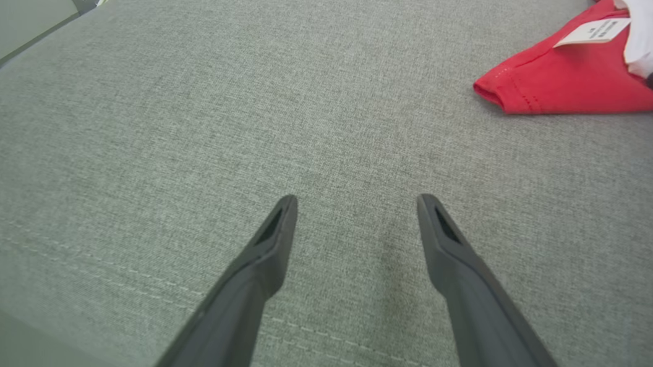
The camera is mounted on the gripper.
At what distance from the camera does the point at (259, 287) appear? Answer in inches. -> It's 3.0 in away.
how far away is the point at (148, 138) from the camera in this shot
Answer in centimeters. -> Depth: 15.6 cm.
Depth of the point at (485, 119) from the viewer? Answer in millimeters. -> The depth is 157 mm.
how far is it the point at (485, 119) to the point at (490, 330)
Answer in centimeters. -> 13.1 cm
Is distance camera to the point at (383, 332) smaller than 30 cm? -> Yes
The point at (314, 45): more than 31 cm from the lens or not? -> No
